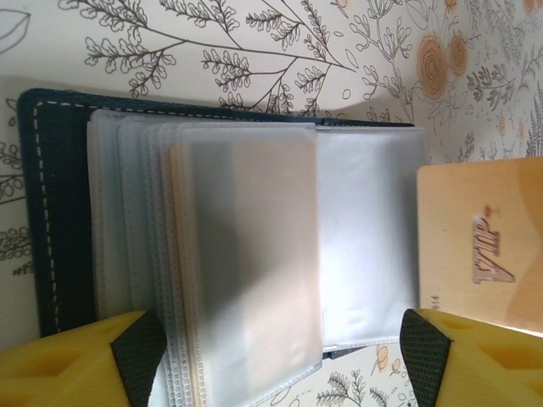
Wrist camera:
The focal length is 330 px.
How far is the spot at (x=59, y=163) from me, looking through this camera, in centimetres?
8.2 centimeters
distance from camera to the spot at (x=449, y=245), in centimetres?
13.4 centimeters
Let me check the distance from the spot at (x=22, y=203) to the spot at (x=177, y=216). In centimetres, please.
3.7 centimeters
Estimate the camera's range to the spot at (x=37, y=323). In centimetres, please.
8.3 centimeters
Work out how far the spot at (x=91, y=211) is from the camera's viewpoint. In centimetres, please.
8.8 centimeters
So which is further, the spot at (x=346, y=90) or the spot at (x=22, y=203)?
the spot at (x=346, y=90)
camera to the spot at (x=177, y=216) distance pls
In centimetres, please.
9.1 centimeters
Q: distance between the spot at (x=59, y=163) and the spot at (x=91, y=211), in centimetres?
1.4 centimeters
